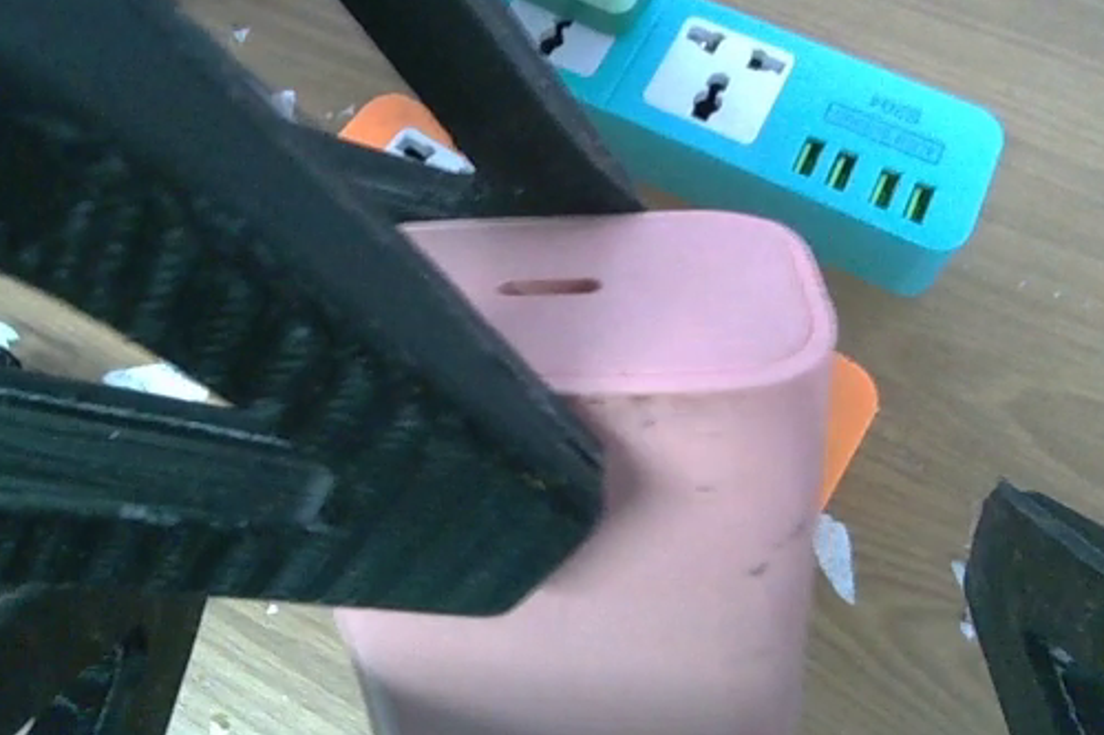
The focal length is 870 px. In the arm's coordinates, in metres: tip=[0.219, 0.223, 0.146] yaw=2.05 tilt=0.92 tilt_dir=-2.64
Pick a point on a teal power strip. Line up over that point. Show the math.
Teal power strip: at (725, 111)
Where the gripper would land: (588, 545)
Error right in the picture ≈ 0.036 m
Error up in the picture ≈ 0.127 m
Picture right, in the arm's axes = (cos(yaw), sin(yaw)) = (cos(2.05), sin(2.05)) = (-0.461, 0.887)
Picture up, in the arm's axes = (-sin(yaw), cos(yaw)) = (-0.887, -0.461)
Move = error right × picture right + error up × picture up = 0.036 × (-0.461, 0.887) + 0.127 × (-0.887, -0.461) = (-0.129, -0.027) m
Target = tip + move = (0.219, 0.223) + (-0.129, -0.027) = (0.090, 0.196) m
Length of the move = √((-0.129)² + (-0.027)²) = 0.132 m
Lined up before the move (within 0.02 m)? 0.132 ≥ 0.02, so no
